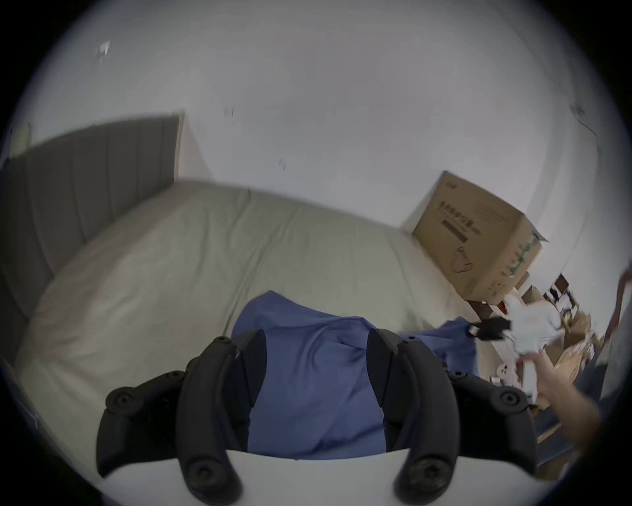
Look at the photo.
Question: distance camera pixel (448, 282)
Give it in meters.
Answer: ~0.768 m

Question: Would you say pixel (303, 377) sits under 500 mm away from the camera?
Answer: Yep

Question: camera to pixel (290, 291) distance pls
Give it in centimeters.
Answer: ~41.8 cm

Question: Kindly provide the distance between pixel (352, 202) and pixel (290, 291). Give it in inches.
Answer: ~29.2 in

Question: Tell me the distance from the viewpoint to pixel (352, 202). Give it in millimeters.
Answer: ~1006 mm

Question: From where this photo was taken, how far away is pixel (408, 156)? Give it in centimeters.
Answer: ~86.3 cm

